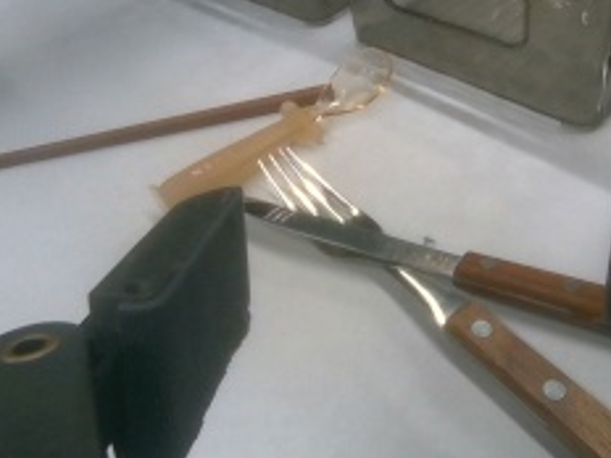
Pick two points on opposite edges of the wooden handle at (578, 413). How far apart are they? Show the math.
Real size ≈ 1.3 cm
Edges: (561, 435), (591, 398)
Size in pixels = √((591 − 561)² + (435 − 398)²) = 48 px
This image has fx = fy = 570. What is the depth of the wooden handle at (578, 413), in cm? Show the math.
Distance = focal length × real size / size in pixels = 570 × 1.3 / 48 = 15.4 cm
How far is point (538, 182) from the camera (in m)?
0.232
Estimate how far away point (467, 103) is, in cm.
27.5
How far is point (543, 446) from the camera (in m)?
0.159
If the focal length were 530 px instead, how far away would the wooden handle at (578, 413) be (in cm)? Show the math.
Distance = focal length × real size / size in pixels = 530 × 1.3 / 48 = 14.4 cm
